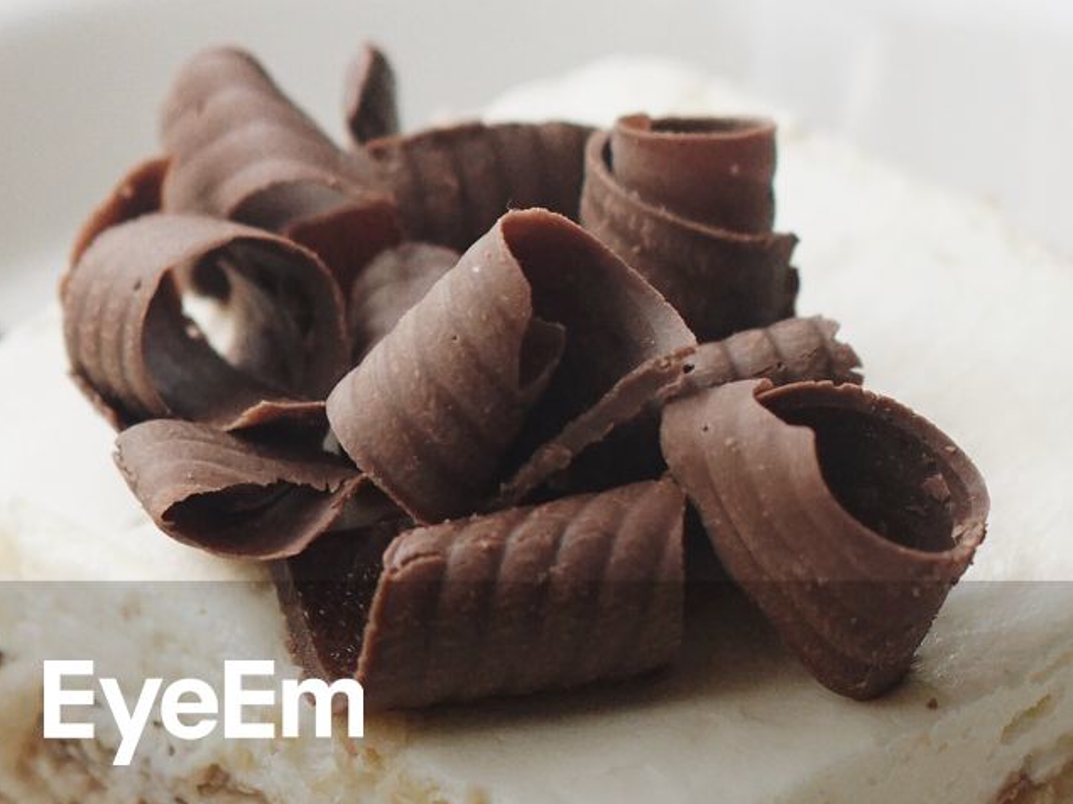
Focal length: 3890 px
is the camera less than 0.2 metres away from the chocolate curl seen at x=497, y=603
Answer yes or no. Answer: no
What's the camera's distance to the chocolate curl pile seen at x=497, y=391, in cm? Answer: about 26.3 centimetres
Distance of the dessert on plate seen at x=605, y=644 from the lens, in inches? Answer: about 10.4 inches
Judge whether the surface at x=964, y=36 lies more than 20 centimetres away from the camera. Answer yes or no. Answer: yes
